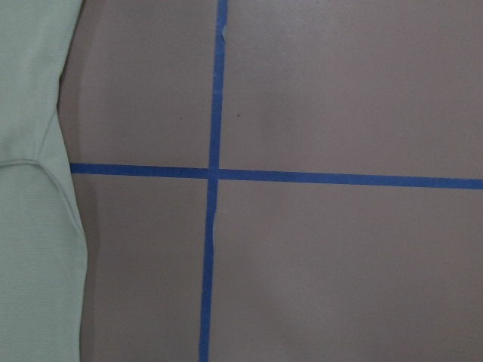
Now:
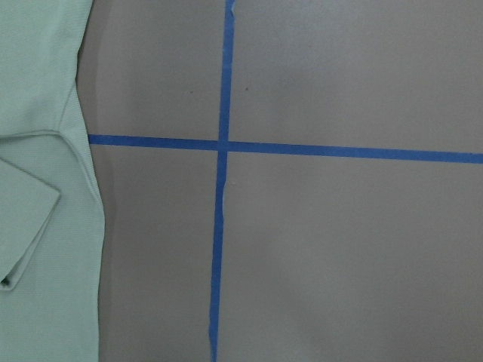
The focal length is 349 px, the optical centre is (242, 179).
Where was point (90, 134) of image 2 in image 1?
[72, 163]
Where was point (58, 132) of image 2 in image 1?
[37, 161]
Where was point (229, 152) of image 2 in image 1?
[219, 180]
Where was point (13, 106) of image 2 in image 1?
out of view
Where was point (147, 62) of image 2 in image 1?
[133, 88]
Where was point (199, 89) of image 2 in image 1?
[188, 115]
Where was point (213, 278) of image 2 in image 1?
[204, 313]
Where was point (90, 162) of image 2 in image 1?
[72, 193]
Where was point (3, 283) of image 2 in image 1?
out of view
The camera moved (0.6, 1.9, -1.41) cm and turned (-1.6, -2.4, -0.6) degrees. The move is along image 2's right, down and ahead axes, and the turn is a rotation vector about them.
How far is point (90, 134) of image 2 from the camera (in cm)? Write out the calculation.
Match in image 1: (72, 163)
Lens distortion: small
Without the rotation = (72, 163) rotated by (1.6, 2.4, 0.6) degrees = (90, 152)
Shift in y = 152 - 134 = 18 px
Pixels from centre = 152 - 179 = -27 px
Depth = (focal length * move down - pixels from centre * move ahead) / shift = (349 * 1.9 - (-27) * (-1.41)) / 18 = (663.1 - 38.07) / 18 = 625.03 / 18 = 34.7 cm
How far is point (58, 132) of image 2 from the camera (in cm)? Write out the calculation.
Match in image 1: (37, 161)
Lens distortion: small
Without the rotation = (37, 161) rotated by (1.6, 2.4, 0.6) degrees = (56, 150)
Shift in y = 150 - 132 = 18 px
Pixels from centre = 150 - 179 = -29 px
Depth = (focal length * move down - pixels from centre * move ahead) / shift = (349 * 1.9 - (-29) * (-1.41)) / 18 = (663.1 - 40.89) / 18 = 622.21 / 18 = 34.6 cm
